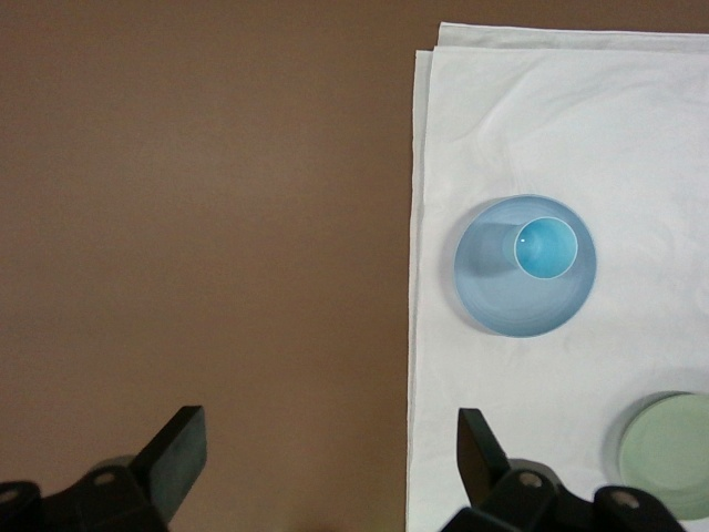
Tell me if the cup is nearer to the camera than 30 cm. Return JSON.
Answer: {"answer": false}
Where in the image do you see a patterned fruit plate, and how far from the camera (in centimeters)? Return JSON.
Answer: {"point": null, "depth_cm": null}
Find the distance between the surface at (431, 143) and the camera. Use centimeters. Round it. Return JSON.
Answer: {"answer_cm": 59}
Point to a plate. Return JSON.
Answer: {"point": [493, 293]}
